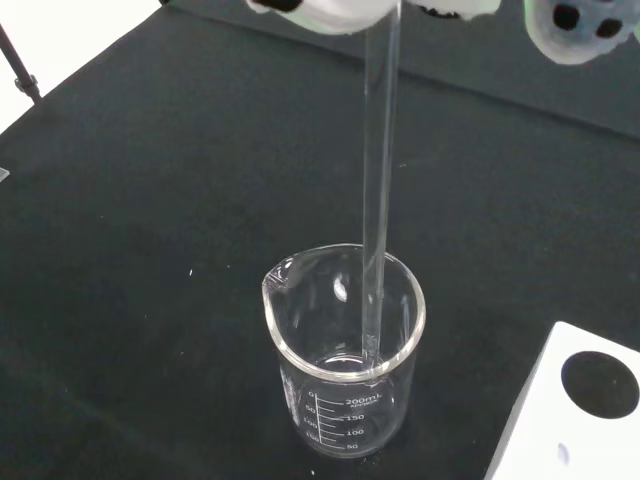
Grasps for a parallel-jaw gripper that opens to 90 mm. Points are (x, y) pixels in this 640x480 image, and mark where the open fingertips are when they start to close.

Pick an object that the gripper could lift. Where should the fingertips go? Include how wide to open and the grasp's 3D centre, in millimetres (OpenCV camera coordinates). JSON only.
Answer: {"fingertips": [[245, 343], [441, 337]], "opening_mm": 90, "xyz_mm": [9, 46, 280]}

